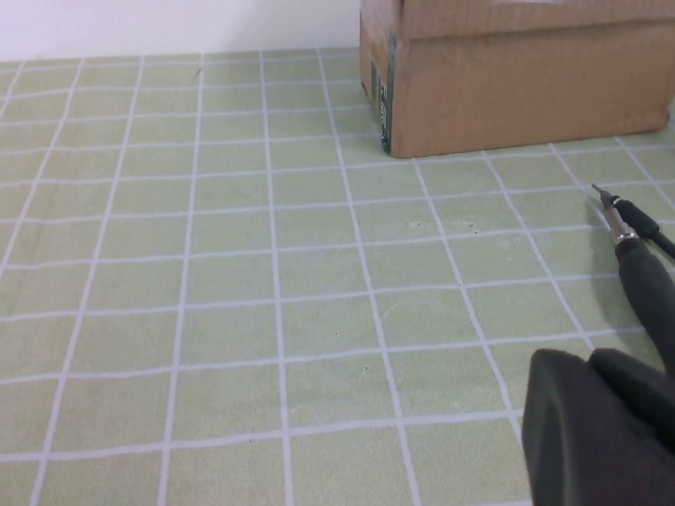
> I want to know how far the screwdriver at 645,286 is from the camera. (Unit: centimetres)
31.7
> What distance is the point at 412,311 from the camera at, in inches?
12.8
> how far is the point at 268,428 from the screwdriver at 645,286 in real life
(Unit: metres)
0.195
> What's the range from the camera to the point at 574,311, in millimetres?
324
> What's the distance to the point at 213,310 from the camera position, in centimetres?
32.8
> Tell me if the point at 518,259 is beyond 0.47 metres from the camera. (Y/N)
N
